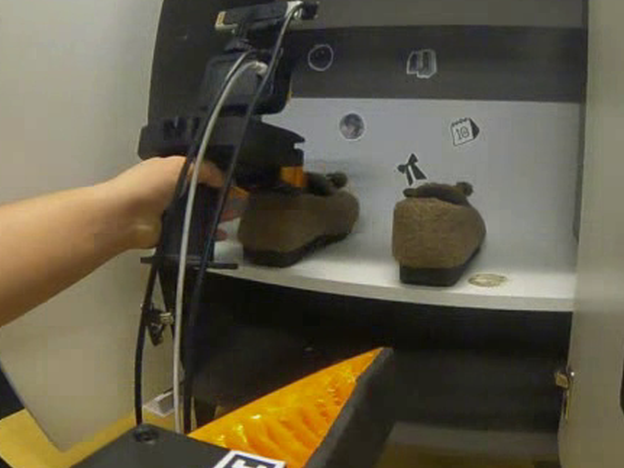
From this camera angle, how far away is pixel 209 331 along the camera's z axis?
62.6cm

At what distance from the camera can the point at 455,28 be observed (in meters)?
0.569

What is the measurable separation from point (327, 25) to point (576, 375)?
629mm

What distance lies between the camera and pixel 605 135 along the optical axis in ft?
0.763

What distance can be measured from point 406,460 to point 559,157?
1.679ft

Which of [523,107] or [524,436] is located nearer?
[524,436]

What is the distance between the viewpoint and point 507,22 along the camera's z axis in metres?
0.533

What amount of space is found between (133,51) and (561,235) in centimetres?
59.5

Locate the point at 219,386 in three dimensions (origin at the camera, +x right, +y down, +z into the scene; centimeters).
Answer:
(-13.2, 21.0, 54.6)

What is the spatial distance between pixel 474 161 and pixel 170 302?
0.456 meters

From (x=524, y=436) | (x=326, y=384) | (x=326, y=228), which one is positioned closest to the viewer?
(x=326, y=384)

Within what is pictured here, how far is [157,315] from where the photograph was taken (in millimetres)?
515

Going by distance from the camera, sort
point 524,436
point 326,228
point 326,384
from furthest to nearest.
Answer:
point 326,228 → point 524,436 → point 326,384

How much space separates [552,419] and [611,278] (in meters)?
0.295

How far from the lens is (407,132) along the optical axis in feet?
2.083

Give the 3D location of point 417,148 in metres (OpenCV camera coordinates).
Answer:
(0.149, -0.137, 0.634)

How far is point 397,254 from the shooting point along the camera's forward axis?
16.67 inches

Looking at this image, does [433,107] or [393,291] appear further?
[433,107]

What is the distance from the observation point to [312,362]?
1.981 feet

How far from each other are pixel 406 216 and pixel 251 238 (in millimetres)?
161

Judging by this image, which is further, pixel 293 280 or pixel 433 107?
pixel 433 107

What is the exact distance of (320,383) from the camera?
0.138 meters

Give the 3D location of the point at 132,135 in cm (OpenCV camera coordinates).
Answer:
(-20.8, -10.6, 47.8)
